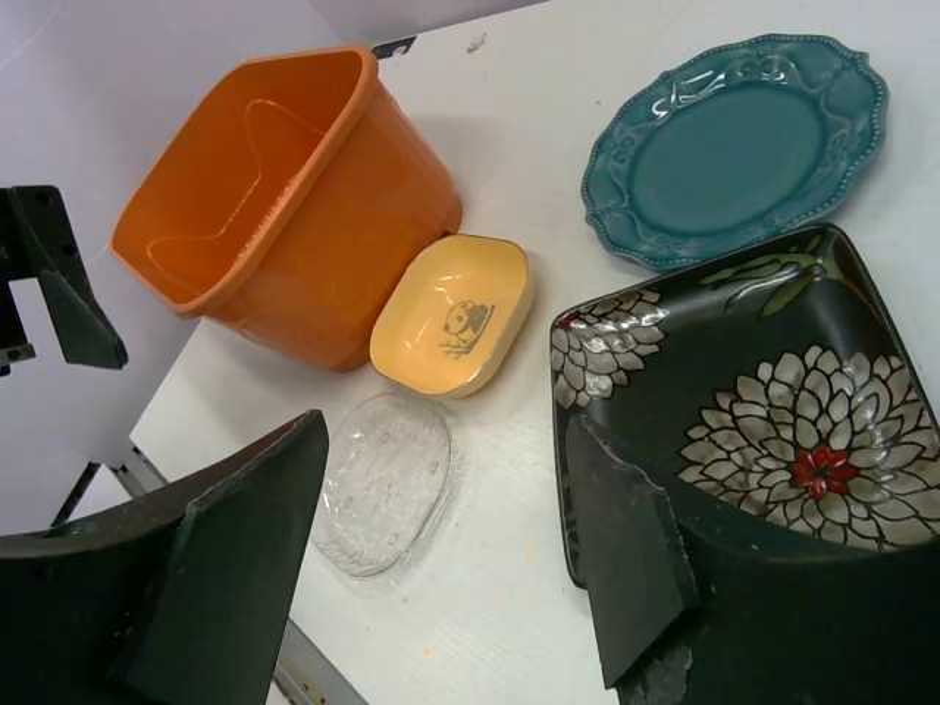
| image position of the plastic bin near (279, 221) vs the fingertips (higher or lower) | higher |
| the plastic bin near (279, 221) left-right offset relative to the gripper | left: 0.139 m |
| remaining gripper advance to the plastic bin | 0.272 m |
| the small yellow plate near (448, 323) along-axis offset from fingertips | 0.271 m |
